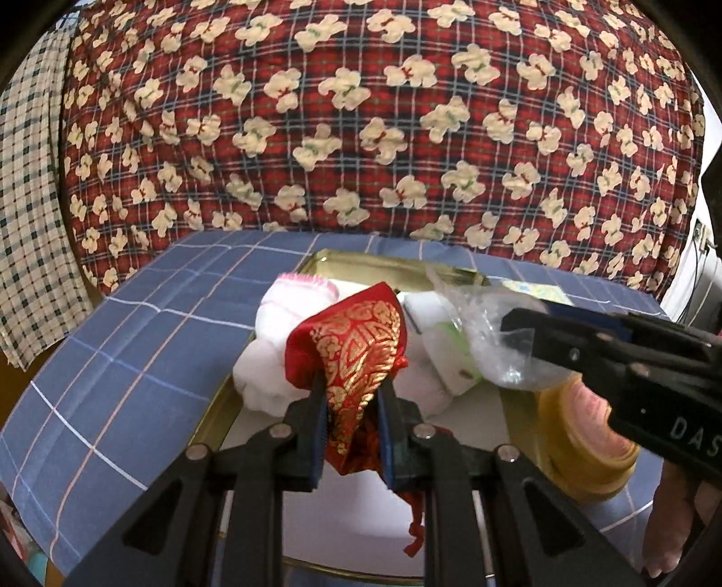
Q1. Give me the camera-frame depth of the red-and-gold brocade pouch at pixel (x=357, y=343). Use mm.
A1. 106

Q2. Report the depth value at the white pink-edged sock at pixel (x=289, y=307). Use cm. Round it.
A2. 18

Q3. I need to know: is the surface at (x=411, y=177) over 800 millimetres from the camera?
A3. No

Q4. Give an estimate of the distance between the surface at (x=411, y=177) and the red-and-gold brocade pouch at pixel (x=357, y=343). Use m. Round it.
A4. 0.37

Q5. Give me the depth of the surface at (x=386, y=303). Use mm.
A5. 128

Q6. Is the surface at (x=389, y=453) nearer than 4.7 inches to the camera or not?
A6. Yes

